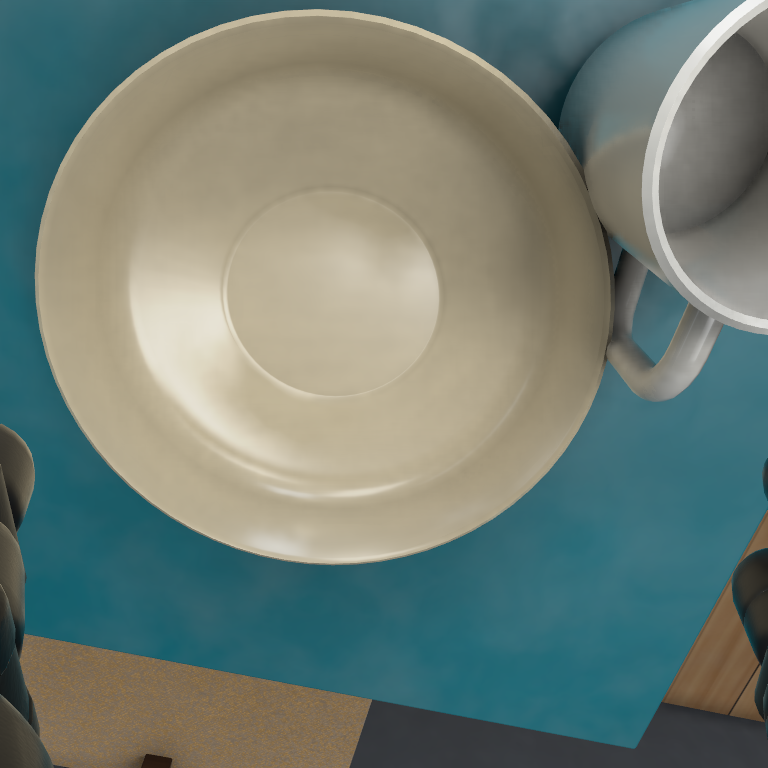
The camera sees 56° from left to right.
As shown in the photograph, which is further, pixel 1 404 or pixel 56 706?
pixel 56 706

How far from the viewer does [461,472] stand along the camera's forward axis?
295 millimetres

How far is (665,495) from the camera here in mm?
330

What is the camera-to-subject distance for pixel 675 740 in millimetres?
1337

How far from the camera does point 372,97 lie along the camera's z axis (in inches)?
9.70

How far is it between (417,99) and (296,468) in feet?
0.507

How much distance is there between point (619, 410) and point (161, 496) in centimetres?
19.5

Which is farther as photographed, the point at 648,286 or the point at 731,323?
the point at 648,286

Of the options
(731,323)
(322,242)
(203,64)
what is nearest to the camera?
(731,323)

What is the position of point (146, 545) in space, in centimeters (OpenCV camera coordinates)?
(-11.3, 7.7, 34.1)

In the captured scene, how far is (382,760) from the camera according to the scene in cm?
114.0

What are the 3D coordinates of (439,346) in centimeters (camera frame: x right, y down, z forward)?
(2.3, -1.5, 29.1)

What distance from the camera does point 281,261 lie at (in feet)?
0.915

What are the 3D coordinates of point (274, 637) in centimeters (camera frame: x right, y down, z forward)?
(-5.6, 12.8, 36.3)

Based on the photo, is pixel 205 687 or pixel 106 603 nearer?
pixel 106 603

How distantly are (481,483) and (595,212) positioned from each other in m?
0.114

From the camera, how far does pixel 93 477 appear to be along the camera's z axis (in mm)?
326

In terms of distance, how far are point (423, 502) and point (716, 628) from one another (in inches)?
50.42

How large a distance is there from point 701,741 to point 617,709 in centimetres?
118.8

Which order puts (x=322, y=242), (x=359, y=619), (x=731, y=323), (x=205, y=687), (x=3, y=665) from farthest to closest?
(x=205, y=687)
(x=359, y=619)
(x=322, y=242)
(x=731, y=323)
(x=3, y=665)

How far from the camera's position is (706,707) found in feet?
4.680

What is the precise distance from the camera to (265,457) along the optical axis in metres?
0.304

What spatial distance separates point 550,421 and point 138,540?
201 millimetres
